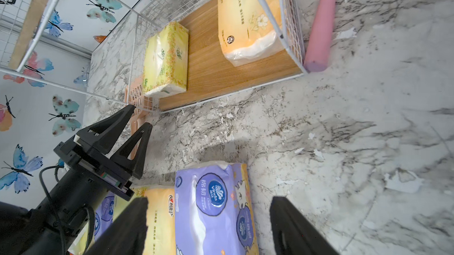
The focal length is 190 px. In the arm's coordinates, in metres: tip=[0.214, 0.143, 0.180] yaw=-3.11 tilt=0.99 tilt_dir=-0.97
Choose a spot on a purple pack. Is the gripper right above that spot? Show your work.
Purple pack: at (216, 241)
Going straight down, the gripper lands at: (299, 187)
Gap right in the image ~ -0.081 m
Gap up in the image ~ -0.054 m
Image right, in the arm's axes = (cos(yaw), sin(yaw)) = (cos(-3.11), sin(-3.11)) = (-1.000, -0.032)
Image up, in the arm's axes = (-sin(yaw), cos(yaw)) = (0.032, -1.000)
Move = gap right * image right + gap up * image up = -0.081 * (-1.000, -0.032) + (-0.054) * (0.032, -1.000) = (0.079, 0.057) m
Target = tip + move = (0.214, 0.143) + (0.079, 0.057) = (0.293, 0.200) m
Length of the move = sqrt(0.079**2 + 0.057**2) = 0.097 m
Lined up (within 0.02 m)? 0.097 >= 0.02, so no
